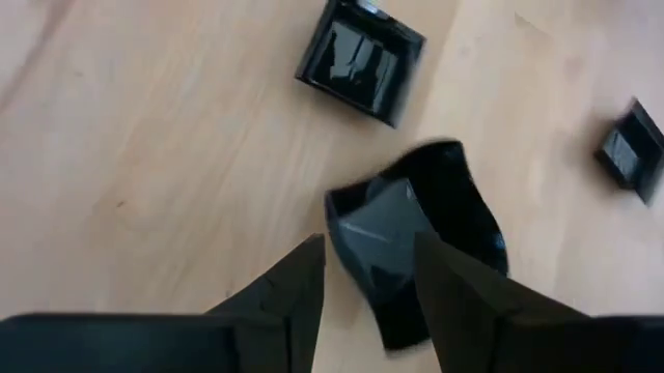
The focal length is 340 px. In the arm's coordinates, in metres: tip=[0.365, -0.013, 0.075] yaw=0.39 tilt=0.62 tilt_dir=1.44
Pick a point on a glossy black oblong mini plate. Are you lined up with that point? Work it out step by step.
Glossy black oblong mini plate: at (358, 62)
Going straight down, the gripper lands at: (306, 245)
Offset right in the image ≈ 0.024 m
Offset up in the image ≈ 0.100 m
Image right, in the arm's axes = (cos(yaw), sin(yaw)) = (cos(0.39), sin(0.39)) = (0.925, 0.380)
Image up, in the arm's axes = (-sin(yaw), cos(yaw)) = (-0.380, 0.925)
Move = offset right × image right + offset up × image up = 0.024 × (0.925, 0.380) + 0.100 × (-0.380, 0.925) = (-0.016, 0.102) m
New position = tip + move = (0.365, -0.013) + (-0.016, 0.102) = (0.349, 0.089) m
Distance to move = √((-0.016)² + 0.102²) = 0.103 m
Lined up (within 0.02 m)? 0.103 ≥ 0.02, so no
